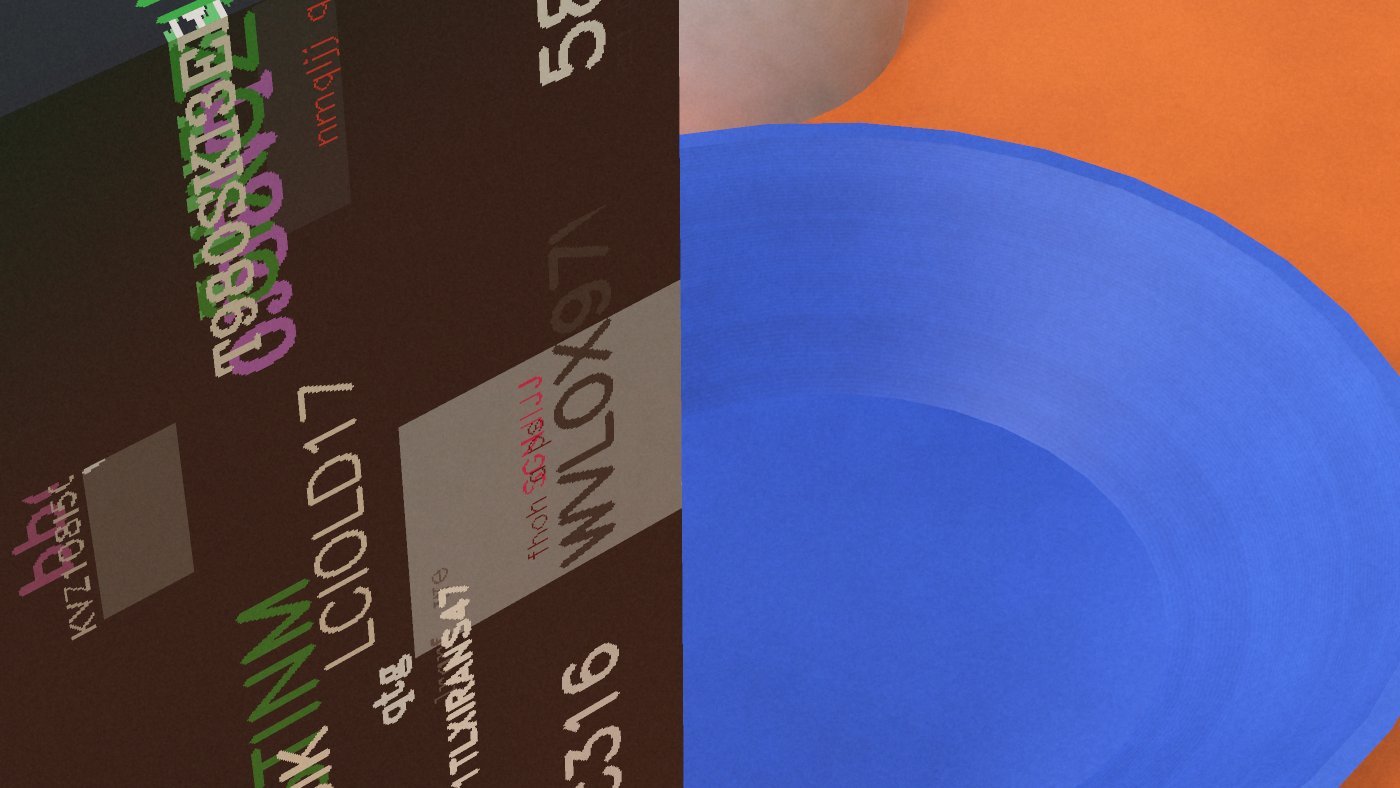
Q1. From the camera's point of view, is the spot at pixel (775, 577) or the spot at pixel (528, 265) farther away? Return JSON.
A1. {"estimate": "spot at pixel (775, 577)"}

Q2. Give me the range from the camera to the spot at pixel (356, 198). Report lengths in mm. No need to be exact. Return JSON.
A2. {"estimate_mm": 244}

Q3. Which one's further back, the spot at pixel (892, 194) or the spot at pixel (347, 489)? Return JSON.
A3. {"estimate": "spot at pixel (892, 194)"}

